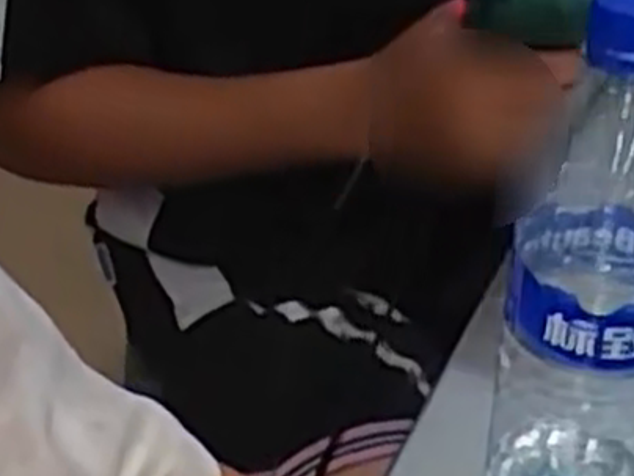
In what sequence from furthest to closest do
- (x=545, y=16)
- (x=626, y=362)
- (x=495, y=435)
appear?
(x=545, y=16)
(x=495, y=435)
(x=626, y=362)

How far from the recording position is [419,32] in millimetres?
676

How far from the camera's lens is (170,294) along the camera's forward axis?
2.868 ft

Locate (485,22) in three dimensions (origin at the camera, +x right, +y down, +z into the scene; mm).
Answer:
(91, -117, 635)

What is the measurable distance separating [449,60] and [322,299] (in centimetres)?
25.4

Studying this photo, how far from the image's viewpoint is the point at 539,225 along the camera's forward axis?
17.85 inches

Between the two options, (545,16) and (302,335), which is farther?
(302,335)

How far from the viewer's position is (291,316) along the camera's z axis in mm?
835

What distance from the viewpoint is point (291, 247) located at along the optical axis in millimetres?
844

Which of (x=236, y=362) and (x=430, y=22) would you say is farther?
(x=236, y=362)

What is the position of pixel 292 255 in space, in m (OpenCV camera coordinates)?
(-0.018, 0.013, 0.850)

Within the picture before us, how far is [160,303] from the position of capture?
0.88 metres

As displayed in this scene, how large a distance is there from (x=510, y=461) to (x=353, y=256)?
0.34m

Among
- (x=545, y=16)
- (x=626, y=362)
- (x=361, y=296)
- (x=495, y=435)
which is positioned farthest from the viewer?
(x=361, y=296)

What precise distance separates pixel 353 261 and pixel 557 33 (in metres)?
0.27

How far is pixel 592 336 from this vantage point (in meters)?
0.41

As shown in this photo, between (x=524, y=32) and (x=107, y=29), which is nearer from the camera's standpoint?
(x=524, y=32)

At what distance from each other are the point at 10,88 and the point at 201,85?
130 millimetres

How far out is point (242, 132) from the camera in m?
0.78

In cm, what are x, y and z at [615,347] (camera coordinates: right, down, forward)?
(10.3, 3.8, 41.1)

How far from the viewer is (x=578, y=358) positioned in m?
0.42

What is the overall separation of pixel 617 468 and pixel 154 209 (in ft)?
1.47

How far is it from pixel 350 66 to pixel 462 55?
7.8 centimetres
